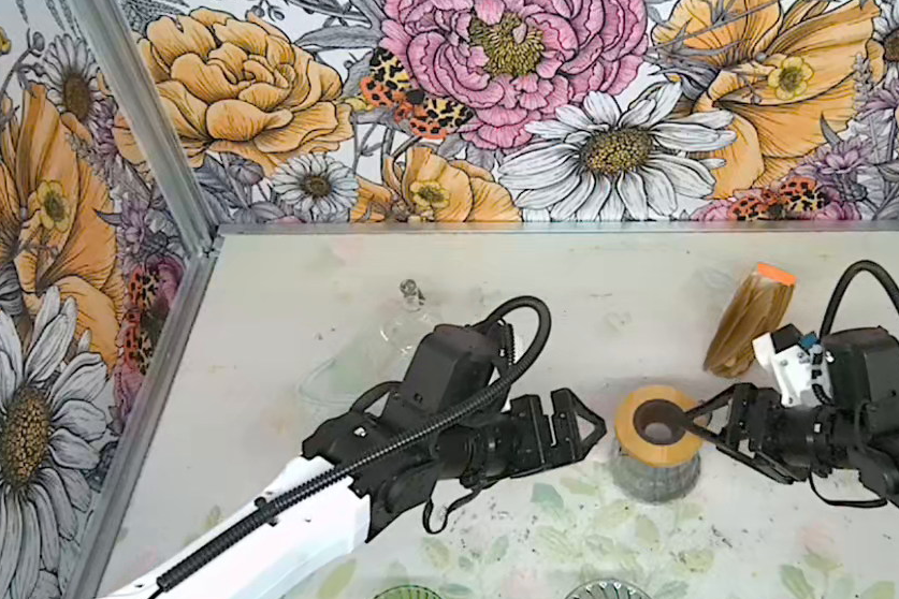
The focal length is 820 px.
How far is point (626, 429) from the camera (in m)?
0.898
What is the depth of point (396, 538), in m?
0.933
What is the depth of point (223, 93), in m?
1.108
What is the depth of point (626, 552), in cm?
91.5
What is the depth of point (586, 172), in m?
1.214
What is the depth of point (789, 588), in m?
0.887
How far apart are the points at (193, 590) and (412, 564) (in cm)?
46.3
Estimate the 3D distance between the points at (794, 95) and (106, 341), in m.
0.956
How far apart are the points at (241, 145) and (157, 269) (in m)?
0.215
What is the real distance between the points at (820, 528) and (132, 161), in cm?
100.0
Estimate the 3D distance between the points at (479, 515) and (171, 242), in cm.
64.7
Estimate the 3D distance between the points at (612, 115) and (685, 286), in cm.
26.7
